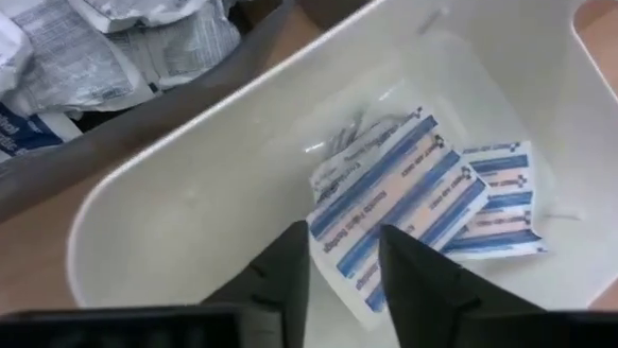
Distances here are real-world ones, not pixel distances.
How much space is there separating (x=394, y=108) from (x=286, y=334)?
139 millimetres

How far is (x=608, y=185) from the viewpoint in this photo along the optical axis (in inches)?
6.16

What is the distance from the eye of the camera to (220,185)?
159 mm

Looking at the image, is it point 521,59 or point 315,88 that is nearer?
point 315,88

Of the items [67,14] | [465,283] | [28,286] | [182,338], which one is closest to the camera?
[182,338]

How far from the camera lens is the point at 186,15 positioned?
0.481 feet

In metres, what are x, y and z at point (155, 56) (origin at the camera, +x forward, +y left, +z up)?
(0.147, 0.065, 0.050)

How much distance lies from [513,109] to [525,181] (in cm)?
4.2

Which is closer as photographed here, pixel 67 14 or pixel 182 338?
pixel 182 338

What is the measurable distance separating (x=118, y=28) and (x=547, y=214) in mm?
217

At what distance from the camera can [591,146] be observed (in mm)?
158

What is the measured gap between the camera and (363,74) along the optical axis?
0.567 feet

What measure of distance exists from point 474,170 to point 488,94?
52mm

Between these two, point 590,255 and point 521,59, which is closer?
point 590,255

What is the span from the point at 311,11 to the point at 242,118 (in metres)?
0.09

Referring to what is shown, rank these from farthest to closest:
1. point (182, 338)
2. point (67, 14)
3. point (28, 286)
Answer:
point (28, 286) > point (67, 14) > point (182, 338)

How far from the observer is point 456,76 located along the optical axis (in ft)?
0.59

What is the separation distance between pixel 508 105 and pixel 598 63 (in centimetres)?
7.9

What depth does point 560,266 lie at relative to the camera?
5.74 inches

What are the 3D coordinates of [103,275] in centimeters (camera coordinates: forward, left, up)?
(8.5, 5.1, -2.5)

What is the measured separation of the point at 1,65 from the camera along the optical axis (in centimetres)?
11.8

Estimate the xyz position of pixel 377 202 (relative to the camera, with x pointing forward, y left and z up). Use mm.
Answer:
(146, -29, -12)

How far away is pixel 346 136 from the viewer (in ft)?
0.55
